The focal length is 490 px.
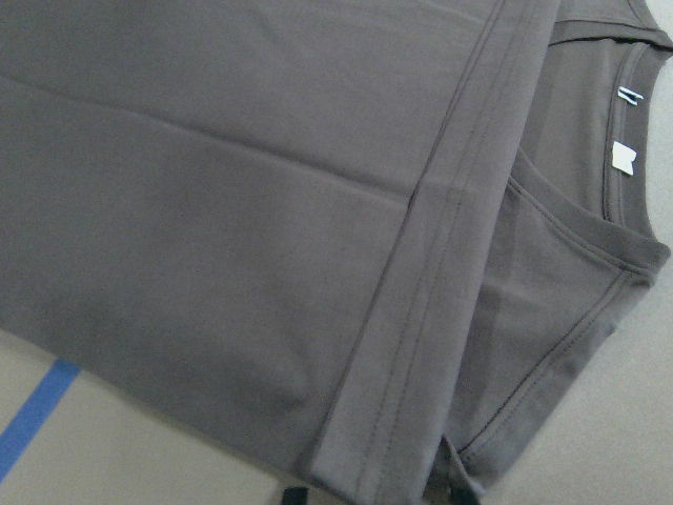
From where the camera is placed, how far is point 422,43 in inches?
11.43

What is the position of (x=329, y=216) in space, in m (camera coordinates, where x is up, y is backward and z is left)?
(0.016, -0.220, 0.004)

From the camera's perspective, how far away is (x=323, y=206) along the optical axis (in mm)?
222

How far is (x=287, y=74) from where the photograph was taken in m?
0.262

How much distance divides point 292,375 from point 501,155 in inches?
6.18

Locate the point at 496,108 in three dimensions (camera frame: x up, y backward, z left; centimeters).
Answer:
(7.9, -27.0, -8.8)

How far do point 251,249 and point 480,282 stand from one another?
0.100 meters

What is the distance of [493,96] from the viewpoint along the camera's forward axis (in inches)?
10.83

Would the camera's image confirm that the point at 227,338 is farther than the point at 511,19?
No

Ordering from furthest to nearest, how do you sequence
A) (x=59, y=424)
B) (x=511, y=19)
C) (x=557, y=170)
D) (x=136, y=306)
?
1. (x=511, y=19)
2. (x=557, y=170)
3. (x=136, y=306)
4. (x=59, y=424)

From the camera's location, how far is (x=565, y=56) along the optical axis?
303 millimetres

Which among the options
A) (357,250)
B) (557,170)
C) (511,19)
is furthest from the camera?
(511,19)

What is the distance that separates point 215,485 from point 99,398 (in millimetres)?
51

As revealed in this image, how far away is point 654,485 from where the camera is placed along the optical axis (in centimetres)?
18.2

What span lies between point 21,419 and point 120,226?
79mm

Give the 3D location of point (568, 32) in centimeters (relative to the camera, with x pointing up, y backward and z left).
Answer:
(14.3, -31.7, -15.1)

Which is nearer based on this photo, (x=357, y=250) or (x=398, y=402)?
(x=398, y=402)

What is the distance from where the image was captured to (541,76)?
0.951 ft

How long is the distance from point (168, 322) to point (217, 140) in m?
0.093

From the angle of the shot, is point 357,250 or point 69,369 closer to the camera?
point 69,369

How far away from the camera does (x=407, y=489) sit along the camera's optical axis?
16.0 centimetres

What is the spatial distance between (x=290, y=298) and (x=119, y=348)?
0.217 ft

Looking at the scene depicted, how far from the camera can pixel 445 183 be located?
23.9 cm
